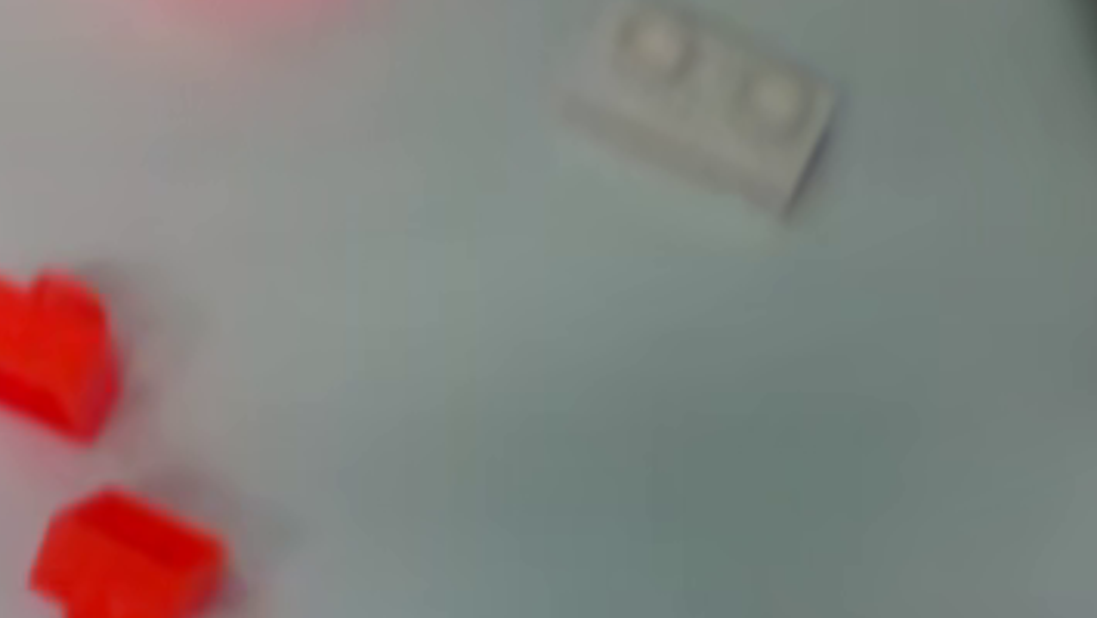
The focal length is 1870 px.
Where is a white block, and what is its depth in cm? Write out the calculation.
Pixel: (696, 100)
Edges: (585, 48), (816, 152)
Span in pixels = sqrt((816 - 585)^2 + (152 - 48)^2) = 253 px
True span: about 3.1 cm
Depth = focal length * true span / span in pixels = 1870 * 3.1 / 253 = 22.9 cm
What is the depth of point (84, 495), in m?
0.217
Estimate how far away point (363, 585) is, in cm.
21.8
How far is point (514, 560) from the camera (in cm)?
22.1
